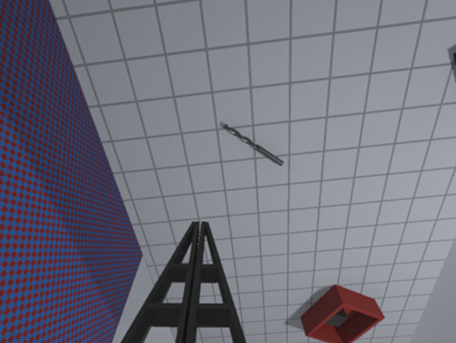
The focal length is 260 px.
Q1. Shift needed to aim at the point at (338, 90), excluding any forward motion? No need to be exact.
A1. Right 15 cm, up 1 cm.

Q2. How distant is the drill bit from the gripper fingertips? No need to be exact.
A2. 25 cm.

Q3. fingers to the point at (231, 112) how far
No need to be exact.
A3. 24 cm.

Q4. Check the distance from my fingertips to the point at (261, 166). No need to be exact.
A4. 26 cm.

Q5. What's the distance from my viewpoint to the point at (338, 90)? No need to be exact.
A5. 32 cm.

